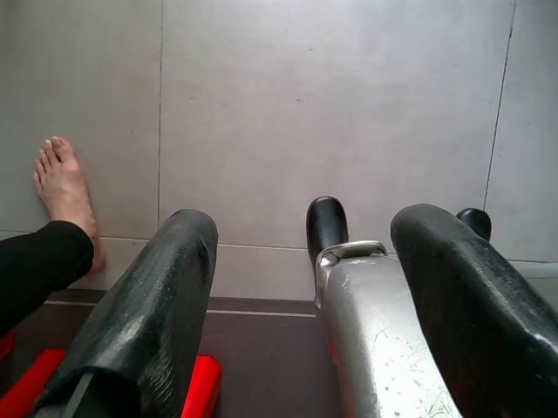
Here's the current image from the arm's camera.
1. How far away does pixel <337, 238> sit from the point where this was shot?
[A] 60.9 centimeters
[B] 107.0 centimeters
A
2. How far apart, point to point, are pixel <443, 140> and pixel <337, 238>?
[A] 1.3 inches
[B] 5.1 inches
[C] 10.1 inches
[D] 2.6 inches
C
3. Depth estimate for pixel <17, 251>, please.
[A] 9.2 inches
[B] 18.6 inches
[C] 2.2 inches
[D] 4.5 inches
B
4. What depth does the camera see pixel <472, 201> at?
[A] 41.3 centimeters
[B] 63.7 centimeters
B
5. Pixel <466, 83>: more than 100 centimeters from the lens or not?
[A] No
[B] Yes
A
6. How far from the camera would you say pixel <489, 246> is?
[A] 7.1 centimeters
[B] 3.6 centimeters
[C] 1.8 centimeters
A
